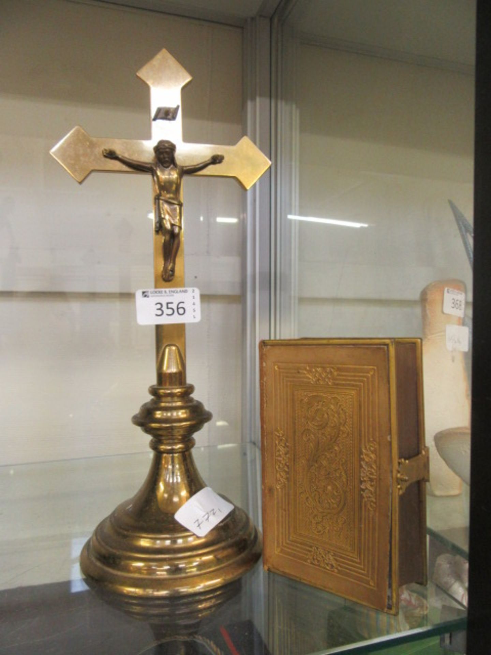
Is the brass cross at pixel (187,154) less than 0.7 meters away from where the picture was taken? Yep.
Find out if the gilt book cover at pixel (343,464) is farther than 0.71 meters from the camera Nope.
Please estimate how far the gilt book cover at pixel (343,464) lies from the brass crucifix at pixel (173,407). (in metres) 0.110 meters.
Depth to the brass crucifix at pixel (173,407), please. (in metres) 0.416 meters.
Is the crucifix base at pixel (151,511) less than 0.29 meters out from the lens? Nope.
If I'm looking through this camera, how far away is the spot at (361,541) (metres)? 0.360 meters.
